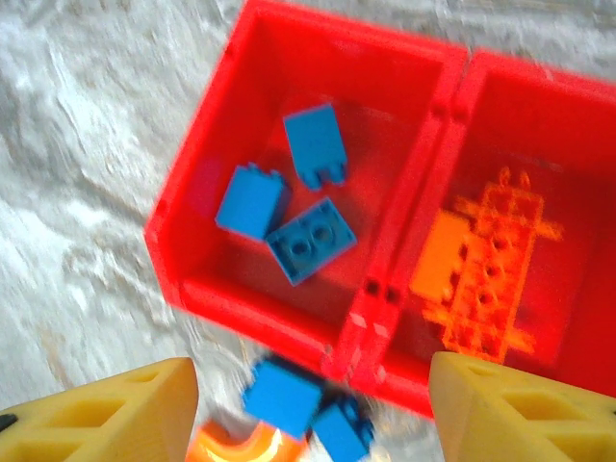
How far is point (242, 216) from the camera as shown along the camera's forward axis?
229 mm

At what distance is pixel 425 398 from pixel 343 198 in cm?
13.0

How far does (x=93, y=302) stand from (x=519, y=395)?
287 millimetres

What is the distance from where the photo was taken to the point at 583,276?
221 millimetres

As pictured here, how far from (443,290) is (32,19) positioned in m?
0.40

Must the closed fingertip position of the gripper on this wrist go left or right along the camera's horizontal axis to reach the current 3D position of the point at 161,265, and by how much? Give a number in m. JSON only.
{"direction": "left", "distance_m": 0.081}

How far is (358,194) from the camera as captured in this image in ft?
0.83

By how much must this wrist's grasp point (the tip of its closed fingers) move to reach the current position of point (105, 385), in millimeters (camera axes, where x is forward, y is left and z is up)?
(-19, 42, 5)

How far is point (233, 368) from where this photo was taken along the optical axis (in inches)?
9.93

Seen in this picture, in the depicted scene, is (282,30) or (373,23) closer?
(282,30)

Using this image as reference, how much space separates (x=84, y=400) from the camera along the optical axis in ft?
0.23

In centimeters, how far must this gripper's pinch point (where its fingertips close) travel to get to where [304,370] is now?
14.0

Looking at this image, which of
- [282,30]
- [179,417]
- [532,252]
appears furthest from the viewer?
[532,252]

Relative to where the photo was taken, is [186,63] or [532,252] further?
[186,63]

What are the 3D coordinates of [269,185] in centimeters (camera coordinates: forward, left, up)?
(22.9, 2.4, 2.8)

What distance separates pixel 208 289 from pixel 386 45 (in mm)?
162

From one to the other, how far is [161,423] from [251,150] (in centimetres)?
19.8

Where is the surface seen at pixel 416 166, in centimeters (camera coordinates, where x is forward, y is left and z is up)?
(17.3, -4.9, 3.0)

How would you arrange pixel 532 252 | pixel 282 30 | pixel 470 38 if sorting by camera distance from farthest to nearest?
pixel 470 38
pixel 532 252
pixel 282 30

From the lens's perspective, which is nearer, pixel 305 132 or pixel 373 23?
pixel 305 132

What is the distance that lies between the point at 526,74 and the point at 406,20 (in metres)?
0.13

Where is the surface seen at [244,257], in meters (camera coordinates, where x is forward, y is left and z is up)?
(0.258, 0.044, -0.018)

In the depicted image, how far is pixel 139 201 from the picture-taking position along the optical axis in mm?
281

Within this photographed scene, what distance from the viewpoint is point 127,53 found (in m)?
0.30

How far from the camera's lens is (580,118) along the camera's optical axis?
17.8cm

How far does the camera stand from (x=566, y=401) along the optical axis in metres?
0.07

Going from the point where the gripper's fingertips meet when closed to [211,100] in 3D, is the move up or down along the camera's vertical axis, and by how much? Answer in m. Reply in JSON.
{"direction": "up", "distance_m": 0.103}
